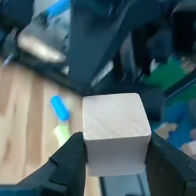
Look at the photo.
Depth estimate for the plain tan wooden cube near column 115, row 135, please.
Options: 0.093 metres | 0.064 metres
0.093 metres

Tell me if the plain tan wooden cube near column 115, row 135 is wider than 0.05 metres.
Options: No | Yes
No

